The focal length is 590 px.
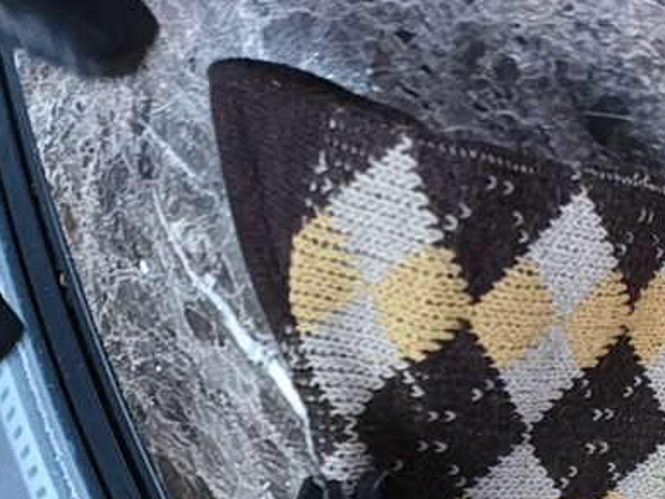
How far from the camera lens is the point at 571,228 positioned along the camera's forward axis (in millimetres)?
78

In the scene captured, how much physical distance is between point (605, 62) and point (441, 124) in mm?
38

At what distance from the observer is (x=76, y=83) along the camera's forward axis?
0.21 meters

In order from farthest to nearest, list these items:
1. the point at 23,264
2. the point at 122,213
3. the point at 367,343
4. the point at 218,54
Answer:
1. the point at 23,264
2. the point at 122,213
3. the point at 218,54
4. the point at 367,343

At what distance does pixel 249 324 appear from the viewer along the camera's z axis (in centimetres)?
16.0

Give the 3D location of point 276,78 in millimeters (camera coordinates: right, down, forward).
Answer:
(-8, -25, 82)

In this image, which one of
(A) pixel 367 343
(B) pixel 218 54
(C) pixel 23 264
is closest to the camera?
(A) pixel 367 343

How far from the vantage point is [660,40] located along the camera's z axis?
0.10 meters

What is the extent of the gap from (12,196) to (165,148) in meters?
0.12

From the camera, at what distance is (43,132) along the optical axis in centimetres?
23.2

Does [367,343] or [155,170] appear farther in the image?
[155,170]

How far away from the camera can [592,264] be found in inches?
3.17

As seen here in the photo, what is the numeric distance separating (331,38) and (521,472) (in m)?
0.11

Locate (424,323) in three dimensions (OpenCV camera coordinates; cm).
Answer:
(1.2, 1.0, 7.8)

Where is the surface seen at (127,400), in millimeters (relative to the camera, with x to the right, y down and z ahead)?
(-75, 54, 200)

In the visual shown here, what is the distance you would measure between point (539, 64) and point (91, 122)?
0.537 feet

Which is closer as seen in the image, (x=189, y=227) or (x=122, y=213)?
(x=189, y=227)

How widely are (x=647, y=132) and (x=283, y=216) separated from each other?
0.07 metres

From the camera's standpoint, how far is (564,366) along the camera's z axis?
0.272 feet

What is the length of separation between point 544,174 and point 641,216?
0.067 feet

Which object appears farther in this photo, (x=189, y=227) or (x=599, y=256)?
(x=189, y=227)

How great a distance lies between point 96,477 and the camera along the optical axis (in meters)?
0.22

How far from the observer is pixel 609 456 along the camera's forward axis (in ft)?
0.29
